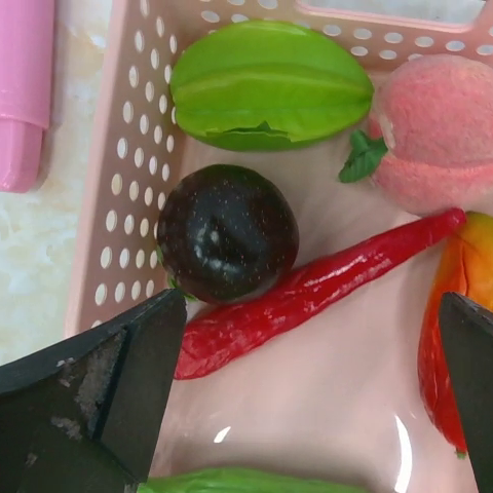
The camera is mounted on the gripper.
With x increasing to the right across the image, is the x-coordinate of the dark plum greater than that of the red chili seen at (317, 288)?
no

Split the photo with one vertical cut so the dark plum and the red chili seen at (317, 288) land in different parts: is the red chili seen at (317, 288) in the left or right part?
right

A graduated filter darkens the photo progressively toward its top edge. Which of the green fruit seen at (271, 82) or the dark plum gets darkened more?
the green fruit

